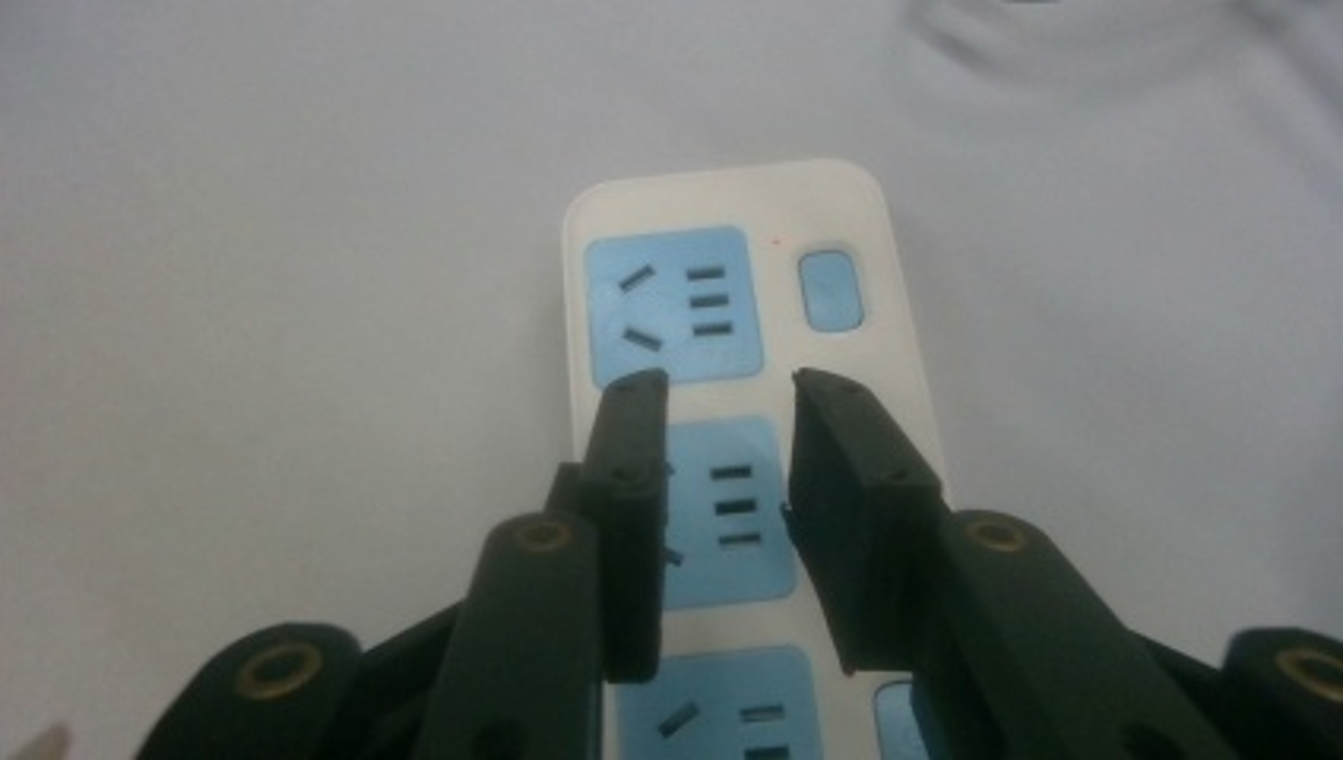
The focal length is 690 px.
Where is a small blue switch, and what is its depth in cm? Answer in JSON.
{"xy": [828, 289], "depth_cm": 14.3}
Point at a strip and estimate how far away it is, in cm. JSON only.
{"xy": [730, 286], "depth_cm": 14.3}
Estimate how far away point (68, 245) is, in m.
0.185
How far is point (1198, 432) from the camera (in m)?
0.162
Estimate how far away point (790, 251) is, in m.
0.146
